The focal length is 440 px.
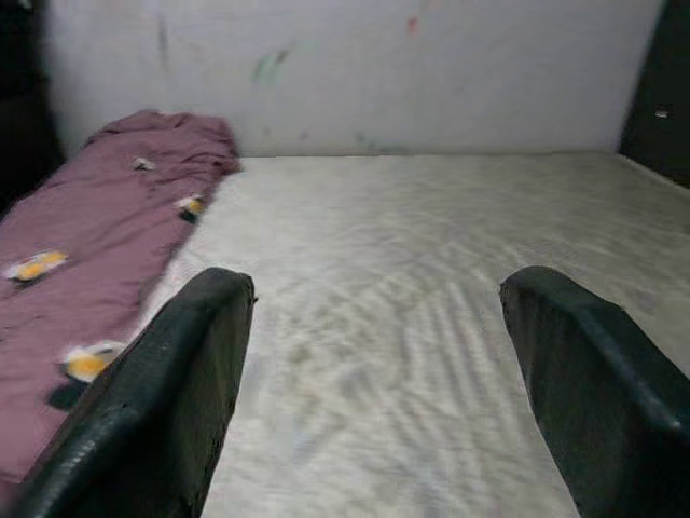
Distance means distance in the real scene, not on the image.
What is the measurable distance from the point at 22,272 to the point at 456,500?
2.676ft

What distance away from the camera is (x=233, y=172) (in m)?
1.27

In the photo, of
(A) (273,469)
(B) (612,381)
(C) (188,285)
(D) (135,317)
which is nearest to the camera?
(B) (612,381)

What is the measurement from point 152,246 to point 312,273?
329mm

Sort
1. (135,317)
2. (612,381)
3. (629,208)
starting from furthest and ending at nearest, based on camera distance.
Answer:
(629,208), (135,317), (612,381)

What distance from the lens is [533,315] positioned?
0.09 metres

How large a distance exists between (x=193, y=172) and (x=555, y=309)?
118.3 cm

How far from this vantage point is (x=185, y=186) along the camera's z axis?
1.09m

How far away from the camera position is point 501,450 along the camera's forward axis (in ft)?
1.62

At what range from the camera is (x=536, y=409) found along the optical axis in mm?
89

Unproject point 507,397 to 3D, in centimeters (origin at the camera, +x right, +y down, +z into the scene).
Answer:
(20.6, 18.1, 55.8)

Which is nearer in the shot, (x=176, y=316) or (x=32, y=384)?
(x=176, y=316)

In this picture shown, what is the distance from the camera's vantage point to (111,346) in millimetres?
632

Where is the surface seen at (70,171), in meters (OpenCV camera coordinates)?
(-0.708, -0.218, 1.123)

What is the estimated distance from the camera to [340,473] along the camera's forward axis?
1.556 ft

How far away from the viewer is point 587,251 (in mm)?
871

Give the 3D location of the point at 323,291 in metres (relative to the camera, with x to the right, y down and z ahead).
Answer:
(-0.038, 0.063, 0.759)

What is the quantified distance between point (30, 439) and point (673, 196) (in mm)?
1362

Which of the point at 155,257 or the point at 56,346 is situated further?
the point at 155,257

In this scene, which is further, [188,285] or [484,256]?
[484,256]

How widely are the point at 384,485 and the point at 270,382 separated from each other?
7.97 inches

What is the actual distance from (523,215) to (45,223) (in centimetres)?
106.2

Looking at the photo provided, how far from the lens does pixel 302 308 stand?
72.1cm
